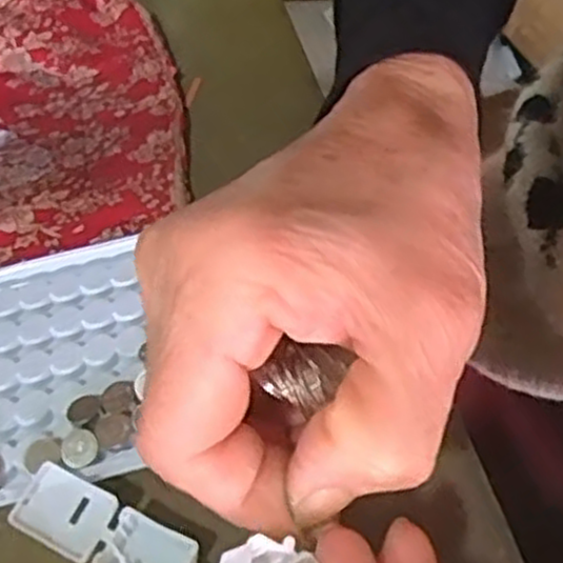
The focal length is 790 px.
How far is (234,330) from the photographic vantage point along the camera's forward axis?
160 millimetres

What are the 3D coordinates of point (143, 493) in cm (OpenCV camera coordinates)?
(-4.3, 6.4, 26.0)

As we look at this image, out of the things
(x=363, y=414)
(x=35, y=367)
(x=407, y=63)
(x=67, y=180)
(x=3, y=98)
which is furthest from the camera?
(x=3, y=98)

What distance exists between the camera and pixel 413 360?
0.16 m

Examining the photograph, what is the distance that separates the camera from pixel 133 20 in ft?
1.35

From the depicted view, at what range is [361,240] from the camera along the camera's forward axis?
16.6 centimetres

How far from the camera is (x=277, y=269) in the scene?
0.527 feet

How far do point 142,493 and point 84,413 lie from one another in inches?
1.22

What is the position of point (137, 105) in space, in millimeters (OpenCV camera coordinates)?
(-70, -85, 370)

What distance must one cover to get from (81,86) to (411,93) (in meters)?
0.24

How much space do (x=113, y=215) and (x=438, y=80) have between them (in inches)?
6.65

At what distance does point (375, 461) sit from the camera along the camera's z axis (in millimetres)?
165

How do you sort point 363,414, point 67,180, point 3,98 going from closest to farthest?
point 363,414, point 67,180, point 3,98

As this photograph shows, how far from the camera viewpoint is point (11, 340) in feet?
0.96

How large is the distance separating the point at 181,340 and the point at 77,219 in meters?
0.18

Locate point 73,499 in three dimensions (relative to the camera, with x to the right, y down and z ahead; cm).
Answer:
(-6.2, 6.3, 24.9)

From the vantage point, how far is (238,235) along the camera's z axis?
0.525ft

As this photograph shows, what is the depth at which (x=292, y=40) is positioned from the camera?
40.2 centimetres

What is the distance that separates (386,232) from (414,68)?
6.0 cm

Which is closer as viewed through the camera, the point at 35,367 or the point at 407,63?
the point at 407,63

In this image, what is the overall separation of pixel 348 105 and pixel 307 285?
56mm

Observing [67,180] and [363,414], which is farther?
[67,180]

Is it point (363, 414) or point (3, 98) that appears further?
point (3, 98)
